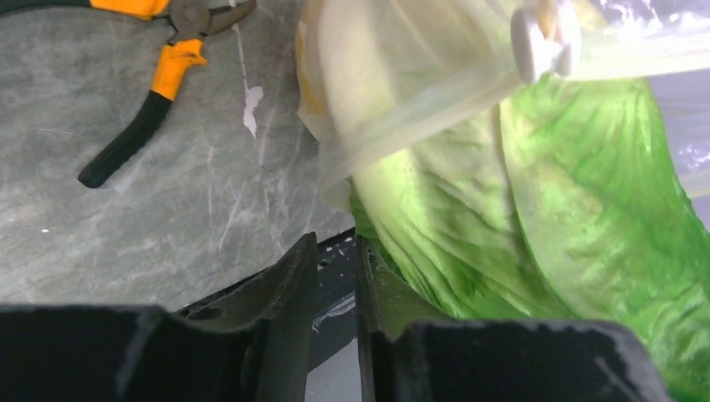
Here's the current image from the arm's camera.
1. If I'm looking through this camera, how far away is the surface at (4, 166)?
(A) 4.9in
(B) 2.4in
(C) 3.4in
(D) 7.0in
D
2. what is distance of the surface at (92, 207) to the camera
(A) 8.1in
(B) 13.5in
A
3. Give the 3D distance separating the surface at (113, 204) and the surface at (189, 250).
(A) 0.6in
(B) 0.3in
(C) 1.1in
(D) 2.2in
D
